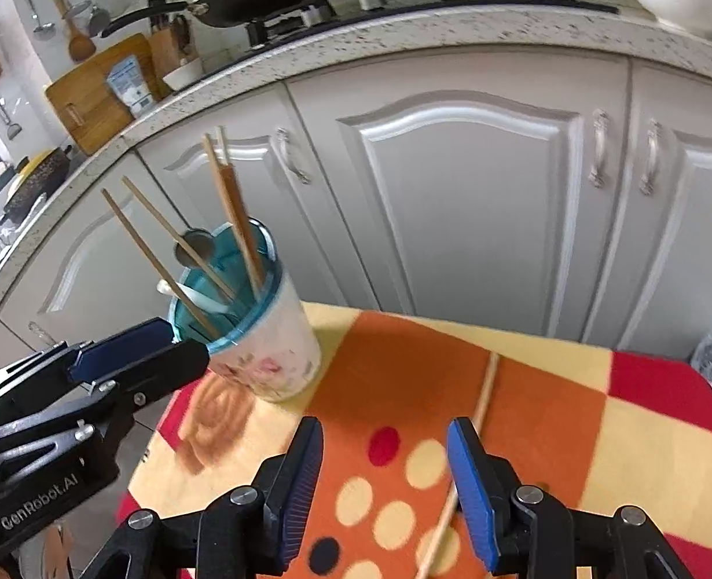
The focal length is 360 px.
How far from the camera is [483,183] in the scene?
18.19 inches

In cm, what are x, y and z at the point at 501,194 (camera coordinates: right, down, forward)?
(20.1, -13.9, 46.2)

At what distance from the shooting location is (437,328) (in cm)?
33.8

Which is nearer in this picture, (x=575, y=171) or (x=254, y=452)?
(x=254, y=452)

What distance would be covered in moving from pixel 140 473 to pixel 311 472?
376mm

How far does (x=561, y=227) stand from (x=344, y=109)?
35.1cm

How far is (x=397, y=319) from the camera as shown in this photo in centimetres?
36.2

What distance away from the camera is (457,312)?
71.5 cm

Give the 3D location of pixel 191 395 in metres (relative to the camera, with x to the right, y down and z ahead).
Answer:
(-0.201, 0.122, 0.385)

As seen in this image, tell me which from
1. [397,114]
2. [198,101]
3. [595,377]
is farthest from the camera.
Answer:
[198,101]

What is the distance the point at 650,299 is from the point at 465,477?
59.7 cm

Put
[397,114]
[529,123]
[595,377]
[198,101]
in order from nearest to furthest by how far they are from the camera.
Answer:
[595,377] → [529,123] → [397,114] → [198,101]

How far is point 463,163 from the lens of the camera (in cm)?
45.1

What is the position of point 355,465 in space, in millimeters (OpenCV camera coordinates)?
(-2, 146, 273)

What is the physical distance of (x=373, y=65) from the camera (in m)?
0.38

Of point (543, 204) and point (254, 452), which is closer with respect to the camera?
point (254, 452)

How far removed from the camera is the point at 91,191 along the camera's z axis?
1.895ft

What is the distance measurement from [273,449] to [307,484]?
24.3 centimetres

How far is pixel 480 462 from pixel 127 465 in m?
0.92

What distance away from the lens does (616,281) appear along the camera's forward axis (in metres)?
0.47

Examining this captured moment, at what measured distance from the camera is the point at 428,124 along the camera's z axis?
426mm

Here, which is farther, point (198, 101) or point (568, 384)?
point (198, 101)

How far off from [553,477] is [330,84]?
50.5 centimetres
